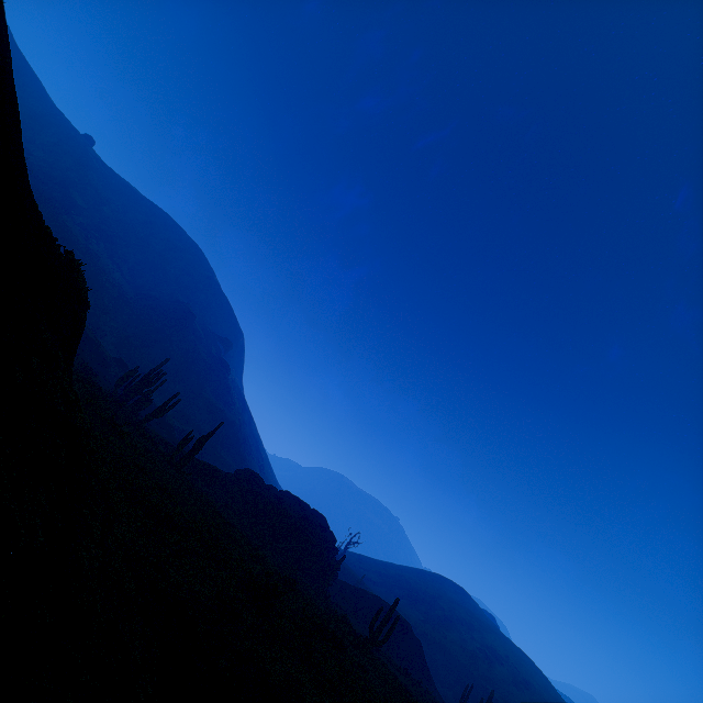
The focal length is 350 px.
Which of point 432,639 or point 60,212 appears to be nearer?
point 432,639

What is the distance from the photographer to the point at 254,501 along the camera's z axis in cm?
3209

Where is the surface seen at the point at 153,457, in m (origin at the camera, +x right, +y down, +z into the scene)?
(-9.98, 5.33, 17.69)

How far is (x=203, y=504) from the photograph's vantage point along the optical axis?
58.3 ft

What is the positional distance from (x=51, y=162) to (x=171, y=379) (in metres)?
53.7

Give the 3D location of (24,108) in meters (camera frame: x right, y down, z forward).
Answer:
(-72.98, -54.34, 78.50)

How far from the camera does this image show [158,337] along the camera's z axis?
2613 inches

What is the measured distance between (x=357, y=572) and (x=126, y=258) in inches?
3328

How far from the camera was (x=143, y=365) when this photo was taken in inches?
2318

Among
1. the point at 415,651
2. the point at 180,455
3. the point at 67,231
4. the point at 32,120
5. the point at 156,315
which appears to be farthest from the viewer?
the point at 32,120

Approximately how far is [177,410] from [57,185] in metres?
51.6

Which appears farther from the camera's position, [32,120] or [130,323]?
[32,120]

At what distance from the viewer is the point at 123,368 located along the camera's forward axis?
4603 centimetres

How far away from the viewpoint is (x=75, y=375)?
21250 mm

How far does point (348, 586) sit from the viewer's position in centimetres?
4072

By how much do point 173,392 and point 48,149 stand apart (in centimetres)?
6264

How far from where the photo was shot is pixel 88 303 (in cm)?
734

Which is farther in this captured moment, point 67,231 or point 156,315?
point 156,315

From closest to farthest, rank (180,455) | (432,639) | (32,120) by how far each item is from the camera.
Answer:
(180,455) → (432,639) → (32,120)

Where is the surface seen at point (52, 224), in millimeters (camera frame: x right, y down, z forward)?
(-50295, -21318, 59062)

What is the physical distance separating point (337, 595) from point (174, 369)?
47.3 metres

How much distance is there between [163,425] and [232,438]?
1000 inches

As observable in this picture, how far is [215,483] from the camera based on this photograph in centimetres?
3130
